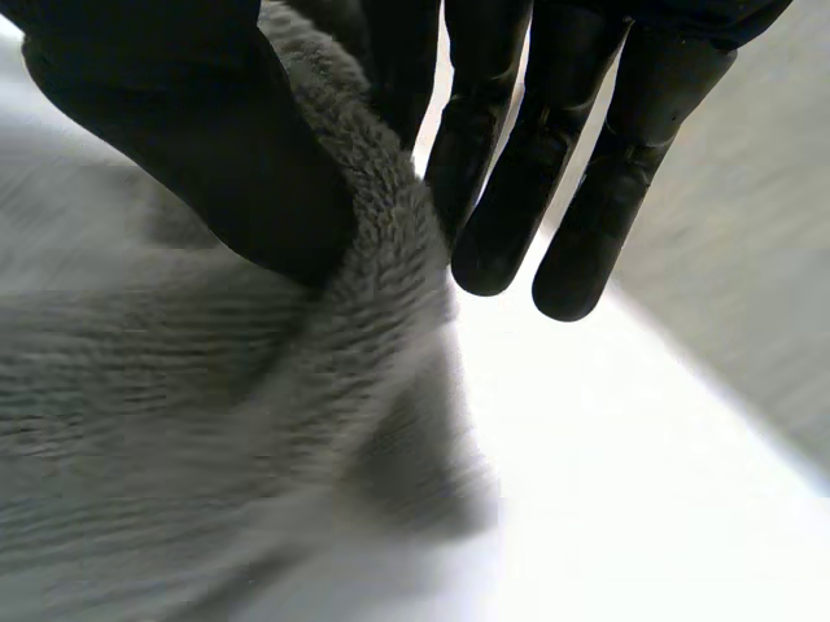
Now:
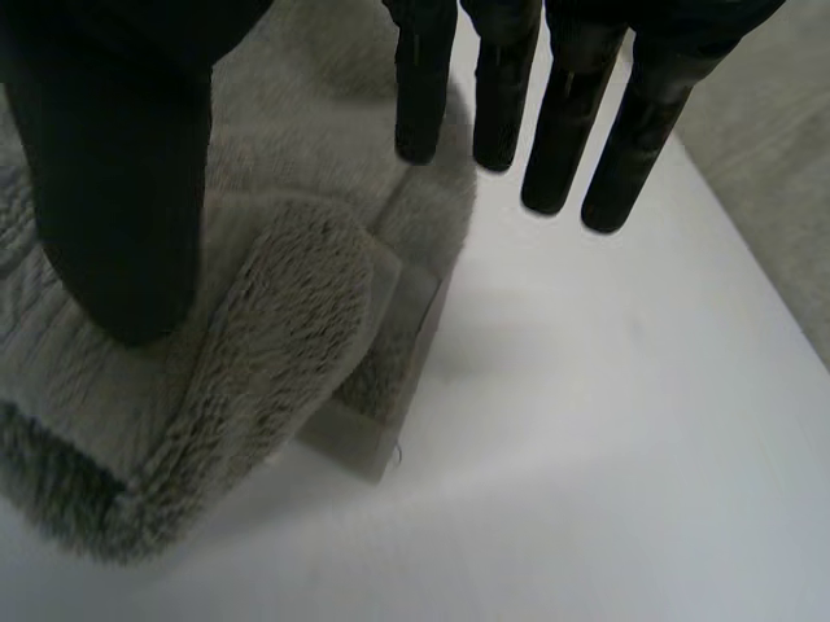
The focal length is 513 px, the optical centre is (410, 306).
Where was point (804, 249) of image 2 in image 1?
out of view
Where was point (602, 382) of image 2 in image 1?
out of view
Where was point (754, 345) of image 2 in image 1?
out of view
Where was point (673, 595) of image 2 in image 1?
out of view
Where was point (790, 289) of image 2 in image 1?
out of view
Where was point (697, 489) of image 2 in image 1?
out of view
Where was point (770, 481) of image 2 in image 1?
out of view
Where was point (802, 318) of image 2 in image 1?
out of view
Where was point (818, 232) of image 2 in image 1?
out of view
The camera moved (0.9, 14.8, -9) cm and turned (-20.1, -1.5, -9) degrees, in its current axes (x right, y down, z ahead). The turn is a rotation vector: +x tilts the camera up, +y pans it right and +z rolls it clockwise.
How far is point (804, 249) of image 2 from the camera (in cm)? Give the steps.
In image 1: out of view, so can't triangulate
Depth by eye ≈ 55.2 cm
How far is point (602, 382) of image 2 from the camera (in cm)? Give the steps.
In image 1: out of view, so can't triangulate
Depth by eye ≈ 29.6 cm
